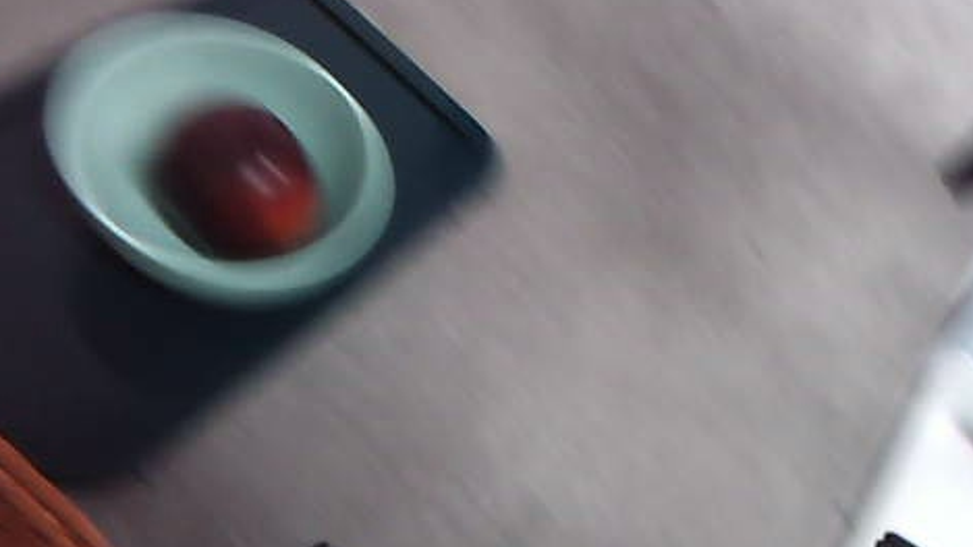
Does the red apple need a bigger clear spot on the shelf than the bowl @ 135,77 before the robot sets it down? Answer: no
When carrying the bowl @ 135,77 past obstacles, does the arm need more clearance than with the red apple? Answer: yes
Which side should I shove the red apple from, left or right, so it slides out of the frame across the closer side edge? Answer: right
